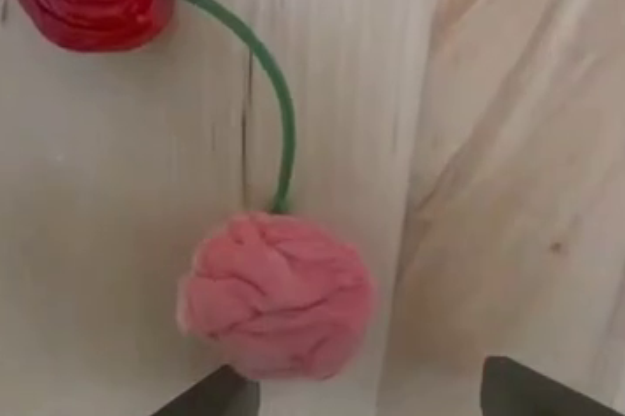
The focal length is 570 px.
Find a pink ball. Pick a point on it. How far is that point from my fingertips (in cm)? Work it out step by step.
Where the fingertips would meet: at (380, 374), depth ≈ 10.9 cm
Pink ball: at (276, 285), depth ≈ 9.0 cm
Forward = object depth - fingertip depth = 9.0 - 10.9 = -1.9 cm
Right of the fingertips ≈ -1.8 cm
Down from the fingertips ≈ -1.7 cm
Total distance = √(forward² + right² + down²) = √((-1.9)² + (-1.8)² + (-1.7)²) = 3.1 cm
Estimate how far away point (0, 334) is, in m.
0.102
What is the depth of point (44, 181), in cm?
9.5
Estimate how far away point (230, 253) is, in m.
0.091
